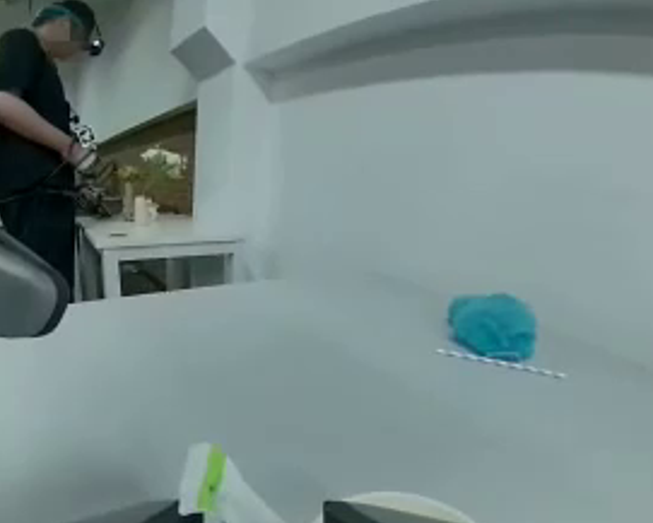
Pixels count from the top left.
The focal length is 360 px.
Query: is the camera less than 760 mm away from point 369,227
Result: No.
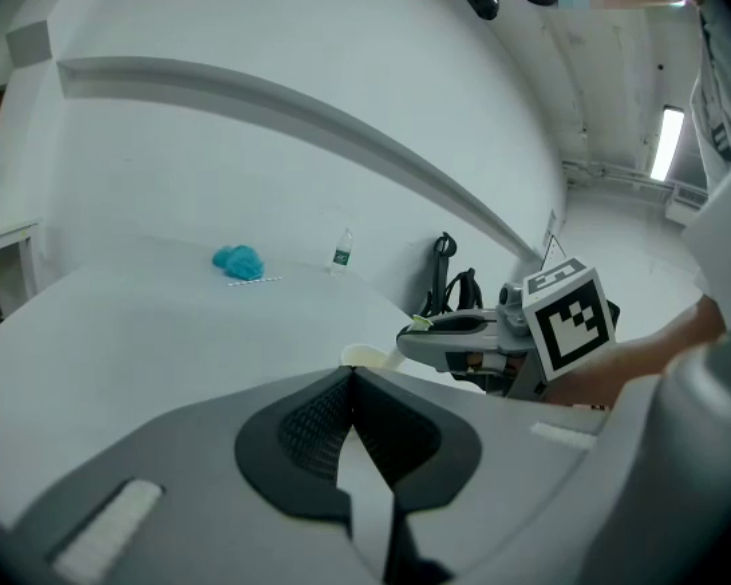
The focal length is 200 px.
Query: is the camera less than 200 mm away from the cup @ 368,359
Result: No.
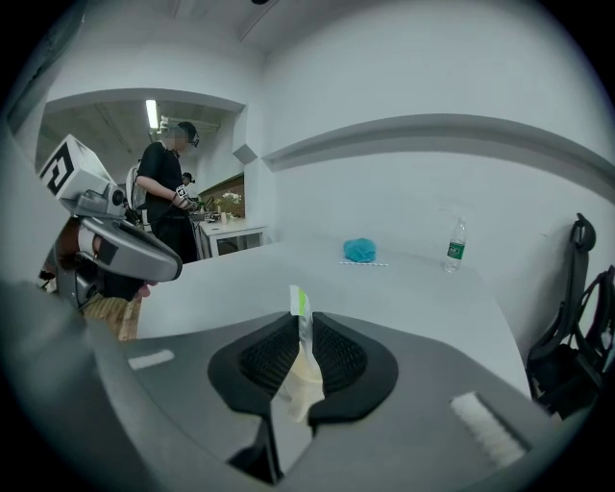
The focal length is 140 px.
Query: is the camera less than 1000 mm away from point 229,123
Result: No.
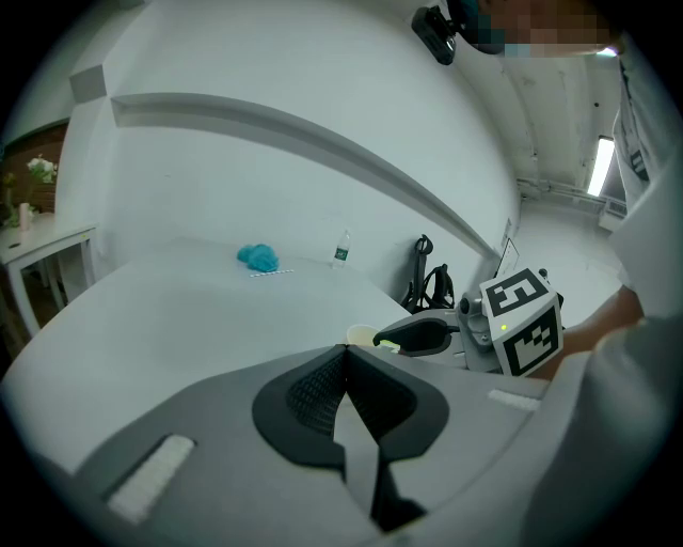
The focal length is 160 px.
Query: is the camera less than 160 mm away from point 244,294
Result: No.
